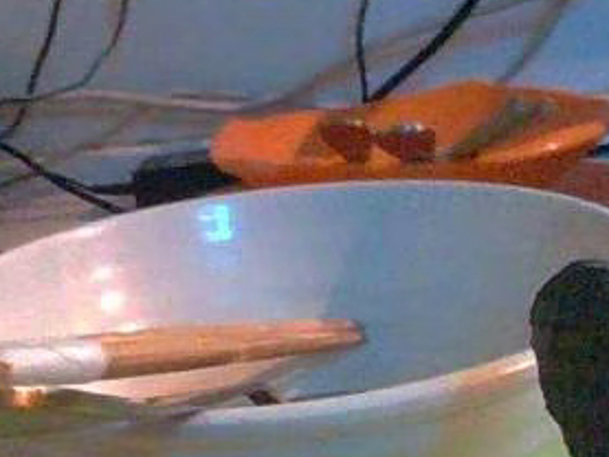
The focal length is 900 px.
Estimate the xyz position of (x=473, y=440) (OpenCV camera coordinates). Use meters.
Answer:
(0.025, 0.032, 0.136)

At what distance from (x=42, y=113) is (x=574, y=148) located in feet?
1.29

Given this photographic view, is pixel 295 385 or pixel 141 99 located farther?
pixel 141 99

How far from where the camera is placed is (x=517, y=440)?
0.473 feet

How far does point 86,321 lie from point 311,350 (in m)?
0.06

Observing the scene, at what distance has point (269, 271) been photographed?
26.6cm

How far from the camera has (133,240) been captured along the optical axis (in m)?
0.26

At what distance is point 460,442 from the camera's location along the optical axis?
5.33 inches

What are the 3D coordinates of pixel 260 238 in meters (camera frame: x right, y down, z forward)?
(-0.014, 0.003, 0.272)

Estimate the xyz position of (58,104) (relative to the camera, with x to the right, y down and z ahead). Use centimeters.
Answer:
(-18.1, -9.1, 62.9)

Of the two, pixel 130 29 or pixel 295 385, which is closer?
pixel 295 385

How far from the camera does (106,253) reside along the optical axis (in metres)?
0.26

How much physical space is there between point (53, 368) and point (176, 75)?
491 mm

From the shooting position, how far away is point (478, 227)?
0.24 metres

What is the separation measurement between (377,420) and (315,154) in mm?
352

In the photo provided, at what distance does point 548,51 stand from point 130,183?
0.28 metres

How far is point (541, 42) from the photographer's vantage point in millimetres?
570

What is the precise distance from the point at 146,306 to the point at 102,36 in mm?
406

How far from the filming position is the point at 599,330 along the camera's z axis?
9.2cm

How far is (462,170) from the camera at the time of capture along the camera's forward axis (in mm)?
372
